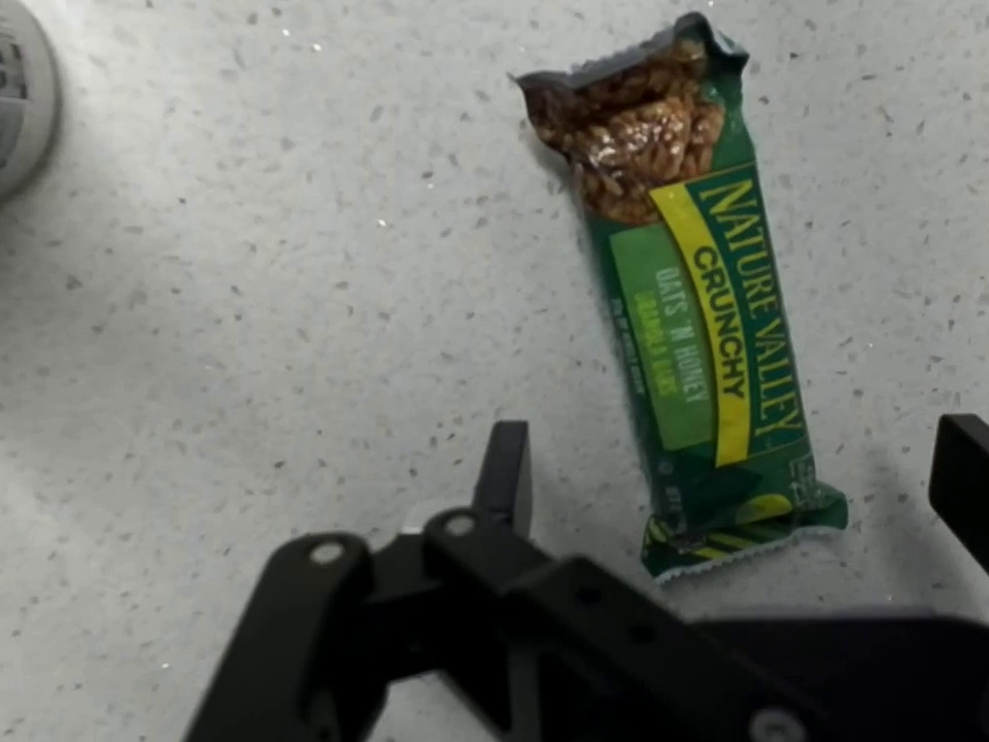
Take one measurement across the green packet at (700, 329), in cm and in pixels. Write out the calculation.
True size: about 12.7 cm
Edges: (627, 51), (758, 550)
Apparent size = sqrt((758 - 627)^2 + (550 - 51)^2) = 516 px
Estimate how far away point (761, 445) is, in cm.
17.7
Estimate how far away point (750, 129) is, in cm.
18.3
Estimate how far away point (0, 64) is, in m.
0.149
